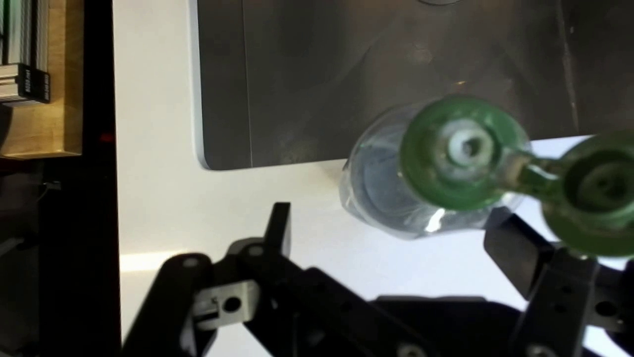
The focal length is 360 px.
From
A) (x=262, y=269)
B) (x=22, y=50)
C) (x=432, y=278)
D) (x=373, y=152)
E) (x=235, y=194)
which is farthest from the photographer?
(x=22, y=50)

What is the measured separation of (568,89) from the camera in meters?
0.448

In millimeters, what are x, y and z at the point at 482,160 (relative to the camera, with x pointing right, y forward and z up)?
(39, 88, 5)

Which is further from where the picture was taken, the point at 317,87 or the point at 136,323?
the point at 317,87

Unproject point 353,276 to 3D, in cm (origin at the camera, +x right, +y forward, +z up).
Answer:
(2.9, 30.8, -8.2)

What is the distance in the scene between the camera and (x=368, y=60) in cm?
49.3

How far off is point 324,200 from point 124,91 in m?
0.220

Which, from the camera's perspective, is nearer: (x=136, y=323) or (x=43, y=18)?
(x=136, y=323)

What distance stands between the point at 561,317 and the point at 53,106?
52.2 centimetres

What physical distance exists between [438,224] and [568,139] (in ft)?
0.793

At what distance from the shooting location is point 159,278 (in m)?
0.101

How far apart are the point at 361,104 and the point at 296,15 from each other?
0.160 metres

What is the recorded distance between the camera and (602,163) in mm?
75

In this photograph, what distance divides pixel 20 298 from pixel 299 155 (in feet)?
4.227

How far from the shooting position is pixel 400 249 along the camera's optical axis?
0.999 feet

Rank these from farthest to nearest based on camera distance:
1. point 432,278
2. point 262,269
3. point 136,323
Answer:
point 432,278 > point 262,269 > point 136,323

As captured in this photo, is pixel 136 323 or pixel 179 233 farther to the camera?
pixel 179 233

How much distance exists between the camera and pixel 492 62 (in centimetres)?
46.9

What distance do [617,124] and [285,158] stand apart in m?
0.407

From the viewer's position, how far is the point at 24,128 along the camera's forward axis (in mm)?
434

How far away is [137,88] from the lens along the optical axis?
348mm

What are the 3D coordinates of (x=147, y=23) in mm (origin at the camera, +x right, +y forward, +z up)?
(-167, 352, 152)

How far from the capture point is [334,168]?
31.7 centimetres
